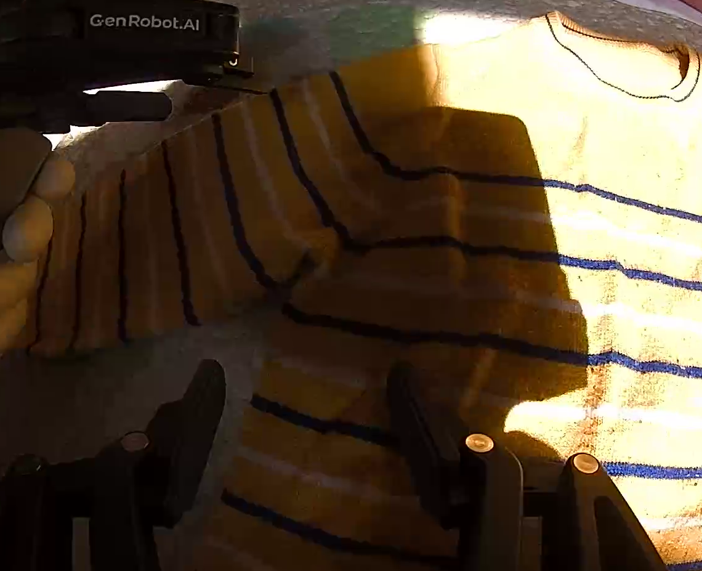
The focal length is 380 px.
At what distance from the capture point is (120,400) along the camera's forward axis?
148mm

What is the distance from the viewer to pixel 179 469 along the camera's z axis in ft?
0.228

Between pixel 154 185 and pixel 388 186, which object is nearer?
pixel 388 186

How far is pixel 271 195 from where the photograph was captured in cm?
17.7

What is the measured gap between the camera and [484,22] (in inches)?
8.70

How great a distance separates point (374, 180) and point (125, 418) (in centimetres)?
16.0

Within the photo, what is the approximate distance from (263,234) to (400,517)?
0.419 feet

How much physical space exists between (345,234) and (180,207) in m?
0.094

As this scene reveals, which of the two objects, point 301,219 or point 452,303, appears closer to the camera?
point 452,303

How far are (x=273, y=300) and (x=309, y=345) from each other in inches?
1.12

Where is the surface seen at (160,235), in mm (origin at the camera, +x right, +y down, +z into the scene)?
(-100, -26, 182)

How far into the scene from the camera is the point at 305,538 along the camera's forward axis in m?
0.106

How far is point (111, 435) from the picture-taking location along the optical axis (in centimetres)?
14.0

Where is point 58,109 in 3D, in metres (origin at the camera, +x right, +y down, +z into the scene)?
(-0.148, -0.090, 0.136)

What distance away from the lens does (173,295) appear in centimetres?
16.5

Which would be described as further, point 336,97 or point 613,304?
point 336,97

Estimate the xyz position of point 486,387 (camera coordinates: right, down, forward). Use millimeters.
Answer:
(46, 34, 118)

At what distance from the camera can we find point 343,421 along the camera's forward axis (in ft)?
0.405

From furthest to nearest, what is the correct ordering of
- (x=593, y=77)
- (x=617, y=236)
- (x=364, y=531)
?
(x=593, y=77), (x=617, y=236), (x=364, y=531)

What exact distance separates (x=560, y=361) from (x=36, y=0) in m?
0.210

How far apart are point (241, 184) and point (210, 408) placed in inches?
4.82

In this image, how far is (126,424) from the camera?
0.466 ft

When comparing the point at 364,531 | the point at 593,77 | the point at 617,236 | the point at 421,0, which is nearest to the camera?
the point at 364,531
